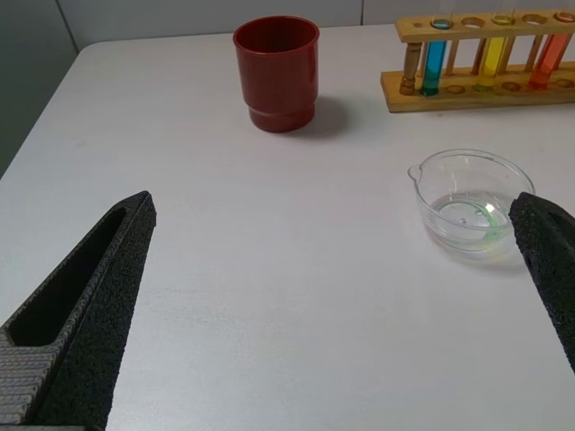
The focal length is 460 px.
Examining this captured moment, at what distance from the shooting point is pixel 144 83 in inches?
21.77

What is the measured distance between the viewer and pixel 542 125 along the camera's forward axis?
45.6cm

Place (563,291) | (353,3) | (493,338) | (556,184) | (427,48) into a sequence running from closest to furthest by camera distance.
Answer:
1. (563,291)
2. (493,338)
3. (556,184)
4. (427,48)
5. (353,3)

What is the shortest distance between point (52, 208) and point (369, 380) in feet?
1.030

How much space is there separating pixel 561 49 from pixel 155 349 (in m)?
0.466

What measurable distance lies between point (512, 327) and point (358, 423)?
126mm

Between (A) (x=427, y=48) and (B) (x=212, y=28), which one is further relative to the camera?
(B) (x=212, y=28)

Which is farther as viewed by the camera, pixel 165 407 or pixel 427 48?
pixel 427 48

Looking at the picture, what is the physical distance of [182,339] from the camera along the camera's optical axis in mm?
318

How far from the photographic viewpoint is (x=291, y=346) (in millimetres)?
309

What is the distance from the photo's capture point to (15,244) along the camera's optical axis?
0.390 metres

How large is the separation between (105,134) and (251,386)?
32.6 cm

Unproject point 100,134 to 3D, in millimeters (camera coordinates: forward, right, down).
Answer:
(489, -197, -85)

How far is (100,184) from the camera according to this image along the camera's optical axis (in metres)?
0.435

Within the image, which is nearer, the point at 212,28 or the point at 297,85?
the point at 297,85

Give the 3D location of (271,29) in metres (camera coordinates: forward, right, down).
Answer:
(0.466, -0.016, -0.188)

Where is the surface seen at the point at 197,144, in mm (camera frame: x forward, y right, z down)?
(467, -90, -72)

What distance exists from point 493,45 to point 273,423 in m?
0.433

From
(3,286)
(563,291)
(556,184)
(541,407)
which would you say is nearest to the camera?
(563,291)

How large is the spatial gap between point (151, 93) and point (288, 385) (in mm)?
385

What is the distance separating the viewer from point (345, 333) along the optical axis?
0.313 metres

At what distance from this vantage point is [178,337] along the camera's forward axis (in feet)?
1.049

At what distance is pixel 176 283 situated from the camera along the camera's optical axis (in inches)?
13.85
